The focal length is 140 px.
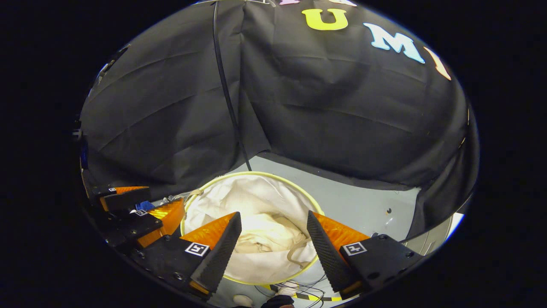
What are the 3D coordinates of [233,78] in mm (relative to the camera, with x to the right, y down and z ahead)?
(-284, -626, 782)

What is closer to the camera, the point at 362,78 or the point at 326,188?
the point at 362,78

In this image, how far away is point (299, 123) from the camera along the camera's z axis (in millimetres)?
827

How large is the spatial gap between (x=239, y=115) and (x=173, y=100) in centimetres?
50.0

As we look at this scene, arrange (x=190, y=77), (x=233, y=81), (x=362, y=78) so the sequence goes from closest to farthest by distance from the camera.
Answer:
(x=362, y=78)
(x=190, y=77)
(x=233, y=81)

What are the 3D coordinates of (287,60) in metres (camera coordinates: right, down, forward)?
(0.073, -0.621, 0.587)

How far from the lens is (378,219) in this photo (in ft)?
1.68

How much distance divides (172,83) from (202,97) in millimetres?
251

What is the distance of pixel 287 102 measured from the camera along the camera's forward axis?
0.77 m

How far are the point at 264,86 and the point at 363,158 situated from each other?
2.674ft

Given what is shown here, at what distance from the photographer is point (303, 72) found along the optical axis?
23.73 inches

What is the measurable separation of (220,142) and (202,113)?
0.28m

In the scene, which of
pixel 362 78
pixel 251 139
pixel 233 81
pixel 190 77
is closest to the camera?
pixel 362 78

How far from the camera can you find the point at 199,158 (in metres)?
0.89

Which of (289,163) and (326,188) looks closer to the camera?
(326,188)

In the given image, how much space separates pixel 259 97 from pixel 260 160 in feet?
1.68

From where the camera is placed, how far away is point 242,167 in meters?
1.01

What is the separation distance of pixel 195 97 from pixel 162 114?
0.819 feet

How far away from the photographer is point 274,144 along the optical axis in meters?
1.06

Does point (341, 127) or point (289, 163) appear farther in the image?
point (289, 163)

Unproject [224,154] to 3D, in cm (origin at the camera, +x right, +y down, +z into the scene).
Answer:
(-38.7, -2.4, 101.2)

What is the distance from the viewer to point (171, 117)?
641 millimetres

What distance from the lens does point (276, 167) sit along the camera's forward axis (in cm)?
93.4
